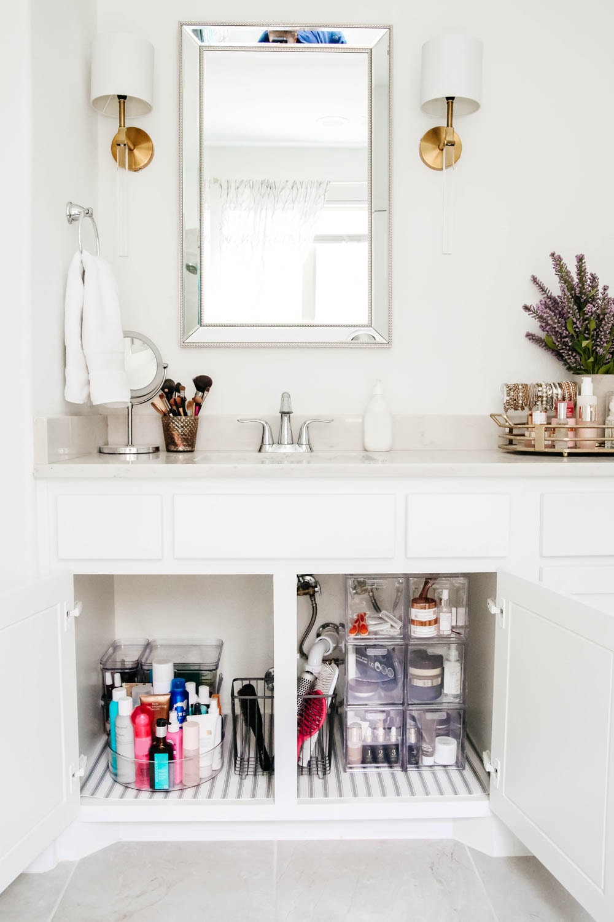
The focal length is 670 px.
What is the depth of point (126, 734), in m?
1.729
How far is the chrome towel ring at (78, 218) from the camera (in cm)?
179.0
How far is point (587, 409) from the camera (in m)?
1.849
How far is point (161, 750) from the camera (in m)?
1.694
